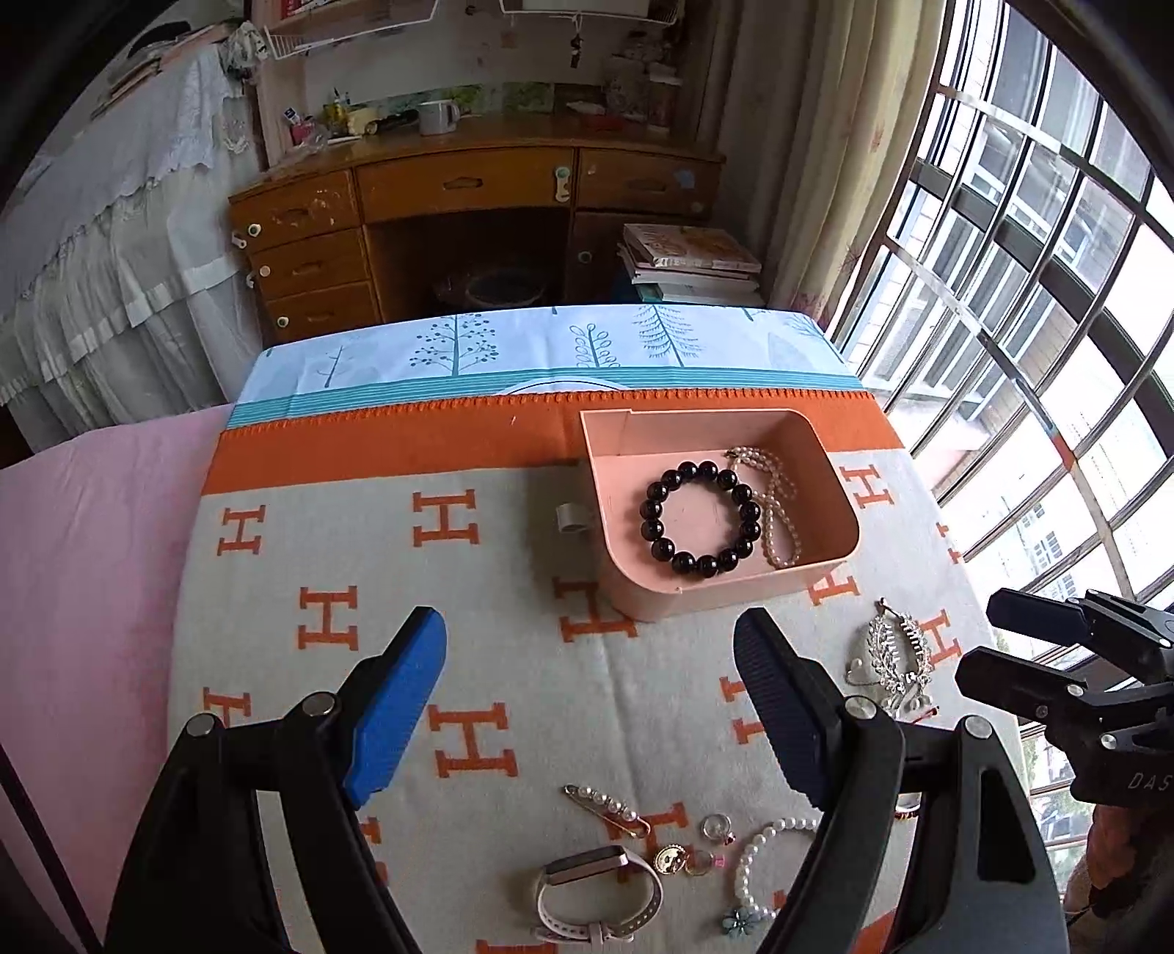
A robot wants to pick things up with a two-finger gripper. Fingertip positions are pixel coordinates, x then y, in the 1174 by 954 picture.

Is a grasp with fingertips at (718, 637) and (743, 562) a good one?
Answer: Yes

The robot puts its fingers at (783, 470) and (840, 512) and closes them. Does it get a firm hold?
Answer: No

